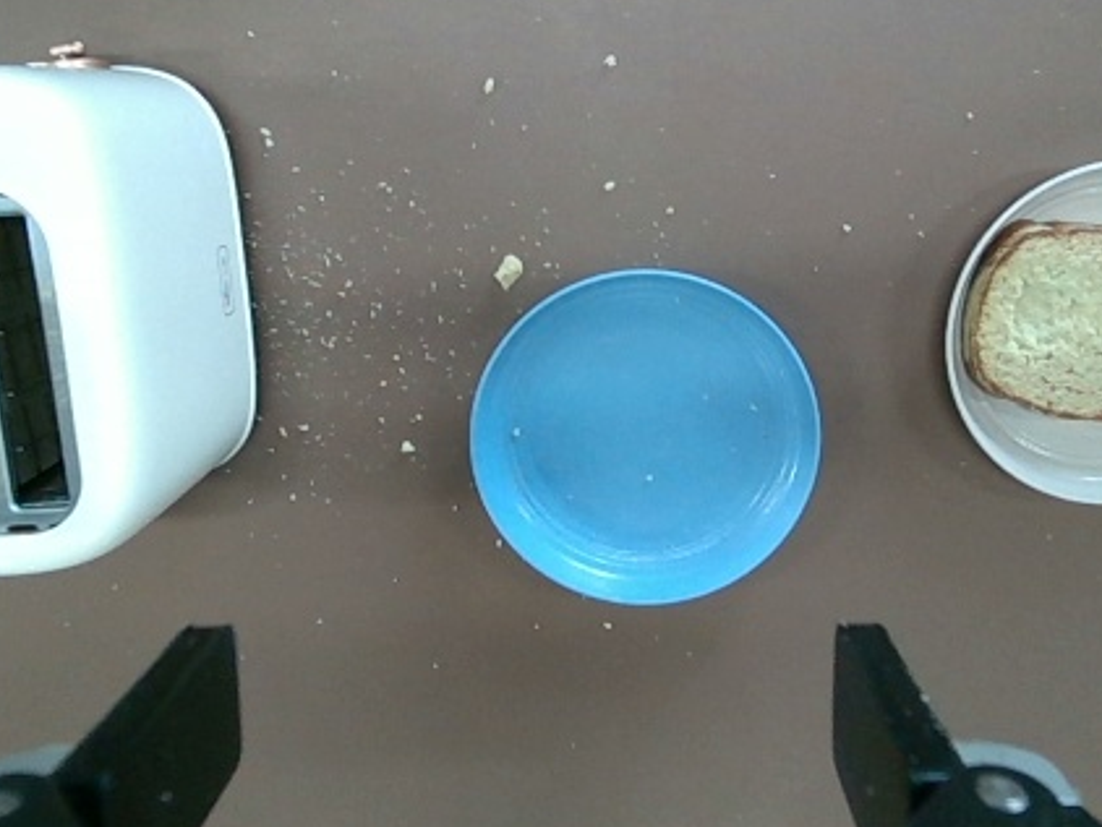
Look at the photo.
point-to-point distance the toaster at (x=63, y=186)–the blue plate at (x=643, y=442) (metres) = 0.330
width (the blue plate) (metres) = 0.197
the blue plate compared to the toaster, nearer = toaster
